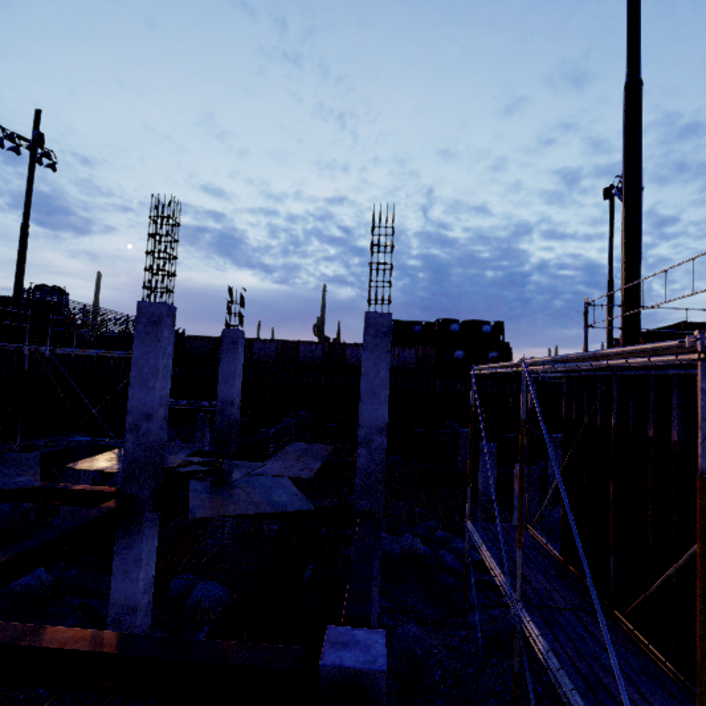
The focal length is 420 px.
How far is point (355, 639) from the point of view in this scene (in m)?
4.23

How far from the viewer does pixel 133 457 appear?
30.1 feet

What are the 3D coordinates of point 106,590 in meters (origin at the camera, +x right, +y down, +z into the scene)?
(-7.32, 7.07, 12.85)

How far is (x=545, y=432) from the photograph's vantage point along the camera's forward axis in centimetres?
593

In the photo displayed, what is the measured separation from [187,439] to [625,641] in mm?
30510

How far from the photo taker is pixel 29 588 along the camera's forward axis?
454 inches

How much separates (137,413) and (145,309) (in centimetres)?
228

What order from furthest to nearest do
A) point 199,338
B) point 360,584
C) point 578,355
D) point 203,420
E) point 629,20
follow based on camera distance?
point 199,338
point 203,420
point 629,20
point 360,584
point 578,355

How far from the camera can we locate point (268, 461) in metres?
13.0

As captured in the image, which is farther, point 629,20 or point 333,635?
point 629,20

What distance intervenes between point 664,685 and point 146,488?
918 cm

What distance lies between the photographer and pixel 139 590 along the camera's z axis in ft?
29.7

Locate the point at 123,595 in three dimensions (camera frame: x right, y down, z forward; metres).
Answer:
(-4.79, 5.08, 9.02)

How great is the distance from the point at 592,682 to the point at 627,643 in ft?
4.23

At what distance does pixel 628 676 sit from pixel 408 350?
31.0 meters

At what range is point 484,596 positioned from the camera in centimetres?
1299

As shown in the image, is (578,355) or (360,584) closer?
(578,355)

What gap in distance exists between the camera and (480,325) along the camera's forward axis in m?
38.1

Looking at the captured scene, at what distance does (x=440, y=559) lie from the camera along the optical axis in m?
14.6

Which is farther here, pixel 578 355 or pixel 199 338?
pixel 199 338

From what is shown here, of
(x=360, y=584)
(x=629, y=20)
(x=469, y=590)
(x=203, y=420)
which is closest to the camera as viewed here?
(x=360, y=584)

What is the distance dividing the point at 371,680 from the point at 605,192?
2815 centimetres

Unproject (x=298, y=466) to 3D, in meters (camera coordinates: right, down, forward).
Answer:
(-1.58, 3.34, 12.46)
